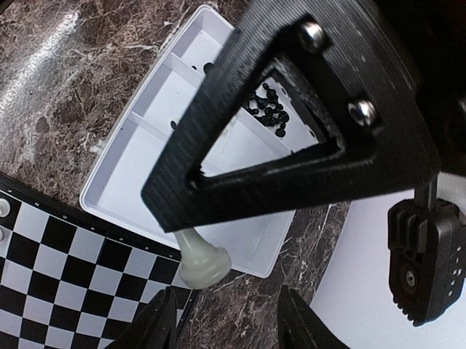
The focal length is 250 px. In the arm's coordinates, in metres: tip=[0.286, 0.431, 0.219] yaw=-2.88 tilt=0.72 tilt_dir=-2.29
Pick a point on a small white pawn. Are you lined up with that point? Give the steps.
Small white pawn: at (206, 263)
Spot straight below the gripper: (120, 212)
Gap right in the image ≈ -0.014 m (as if seen from straight overhead; perspective puts the point's pixel right of the landing spot)
Gap up in the image ≈ 0.024 m (as if seen from straight overhead; perspective puts the point's pixel below the landing spot)
Image right, in the arm's axes = (cos(yaw), sin(yaw)) = (cos(-2.88), sin(-2.88)) = (-0.966, -0.259)
Image up, in the arm's axes = (-sin(yaw), cos(yaw)) = (0.259, -0.966)
Move = gap right * image right + gap up * image up = -0.014 * (-0.966, -0.259) + 0.024 * (0.259, -0.966) = (0.020, -0.020) m
New position = tip + move = (0.286, 0.431) + (0.020, -0.020) = (0.306, 0.411) m
Length of the move = sqrt(0.020^2 + (-0.020)^2) = 0.028 m
Lined up (within 0.02 m)? 0.028 >= 0.02, so no
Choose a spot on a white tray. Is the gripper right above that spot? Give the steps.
White tray: at (111, 194)
Spot straight below the gripper: (120, 212)
Gap right in the image ≈ -0.010 m
Gap up in the image ≈ 0.021 m
Image right, in the arm's axes = (cos(yaw), sin(yaw)) = (cos(-2.88), sin(-2.88)) = (-0.966, -0.259)
Image up, in the arm's axes = (-sin(yaw), cos(yaw)) = (0.259, -0.966)
Move = gap right * image right + gap up * image up = -0.010 * (-0.966, -0.259) + 0.021 * (0.259, -0.966) = (0.015, -0.018) m
New position = tip + move = (0.286, 0.431) + (0.015, -0.018) = (0.301, 0.413) m
Length of the move = sqrt(0.015^2 + (-0.018)^2) = 0.023 m
Lined up (within 0.02 m)? 0.023 >= 0.02, so no
